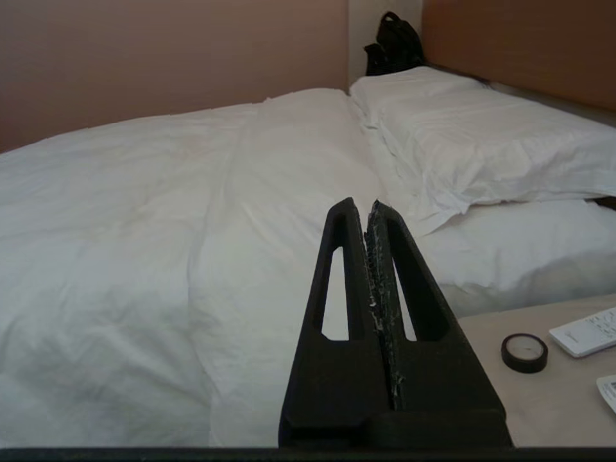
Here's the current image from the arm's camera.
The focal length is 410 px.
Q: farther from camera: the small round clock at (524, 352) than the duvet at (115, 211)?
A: no
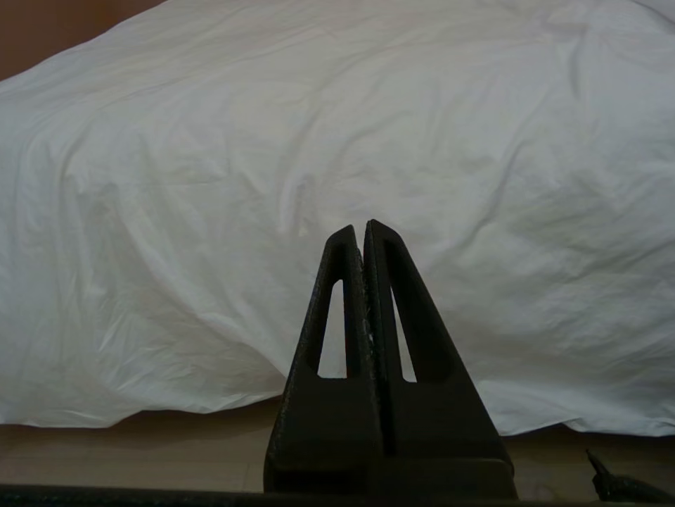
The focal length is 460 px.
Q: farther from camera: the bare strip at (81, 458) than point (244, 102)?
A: yes
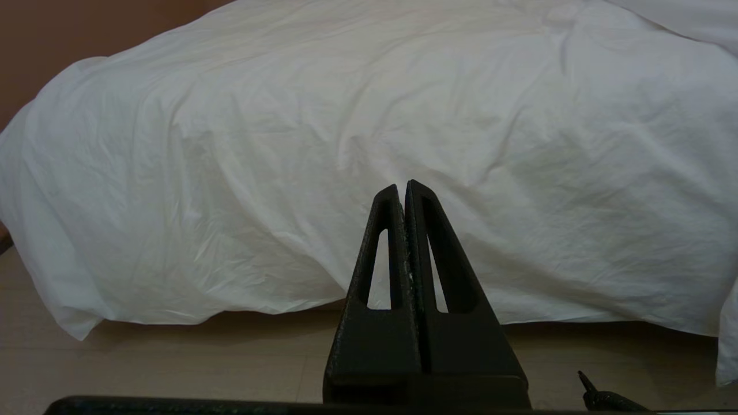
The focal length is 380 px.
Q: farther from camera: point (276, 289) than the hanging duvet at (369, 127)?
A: yes
